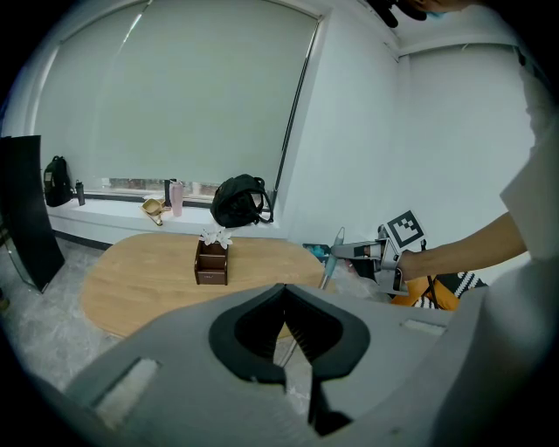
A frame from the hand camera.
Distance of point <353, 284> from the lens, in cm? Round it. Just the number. 117
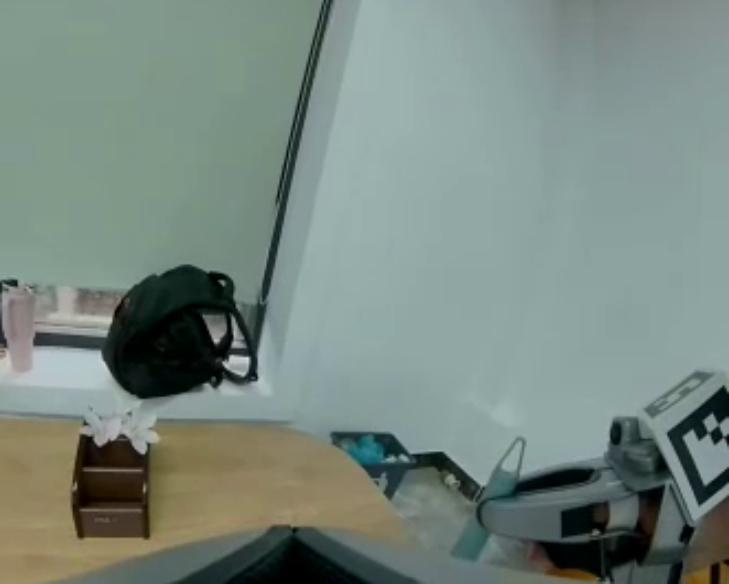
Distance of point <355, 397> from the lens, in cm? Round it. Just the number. 115
